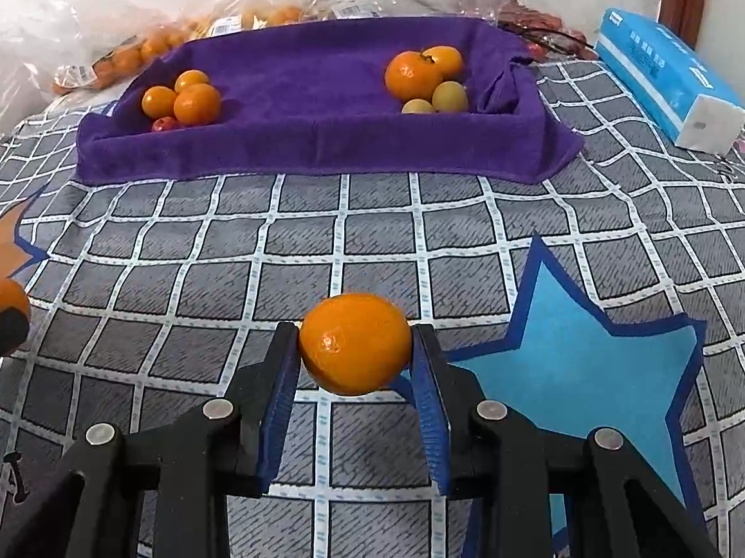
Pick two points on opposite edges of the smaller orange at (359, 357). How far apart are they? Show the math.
Physical size ≈ 3.0 cm
Opposite edges: (342, 293), (369, 393)
Size in the image = √((369 - 342)² + (393 - 293)²) = 104 px
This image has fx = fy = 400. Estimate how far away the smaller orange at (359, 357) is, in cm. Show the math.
Depth = focal length × physical size / size in the image = 400 × 3.0 / 104 = 11.5 cm
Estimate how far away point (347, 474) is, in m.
0.128
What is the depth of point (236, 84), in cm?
35.9
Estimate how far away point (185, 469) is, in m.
0.058
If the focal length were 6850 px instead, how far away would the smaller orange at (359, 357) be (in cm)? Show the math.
Depth = focal length × physical size / size in the image = 6850 × 3.0 / 104 = 197.6 cm
